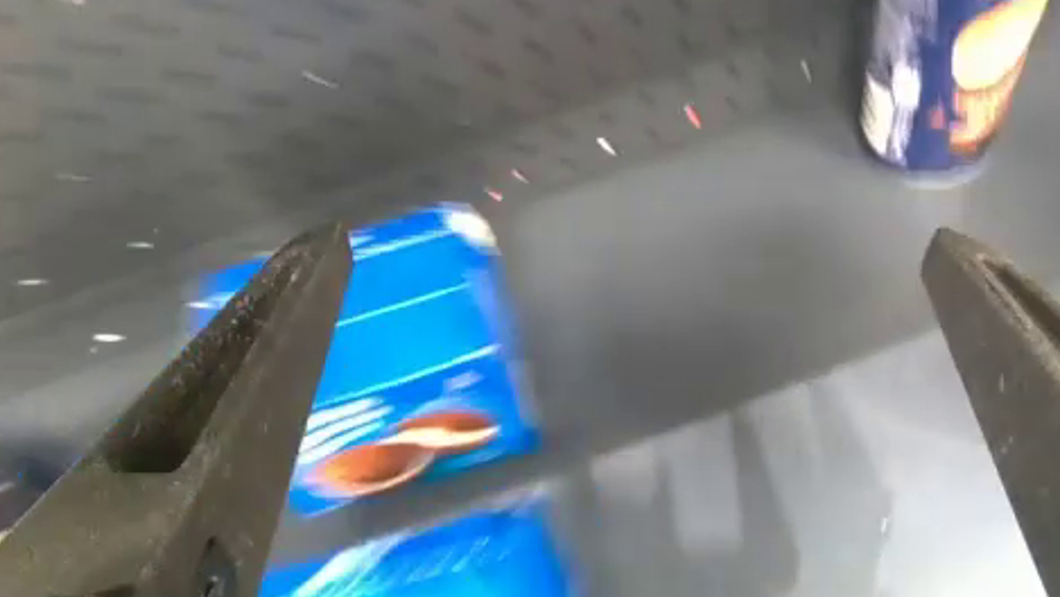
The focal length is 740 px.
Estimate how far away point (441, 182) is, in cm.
39.4
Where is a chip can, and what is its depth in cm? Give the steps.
Position in the image: (963, 12)
Edges: (875, 6), (1036, 29)
Apparent size = √((1036 − 875)² + (29 − 6)²) = 163 px
Physical size ≈ 6.7 cm
Depth = focal length × physical size / apparent size = 740 × 6.7 / 163 = 30.4 cm
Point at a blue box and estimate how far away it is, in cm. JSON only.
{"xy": [398, 374], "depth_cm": 26.7}
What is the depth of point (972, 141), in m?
0.36
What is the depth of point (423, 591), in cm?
21.5
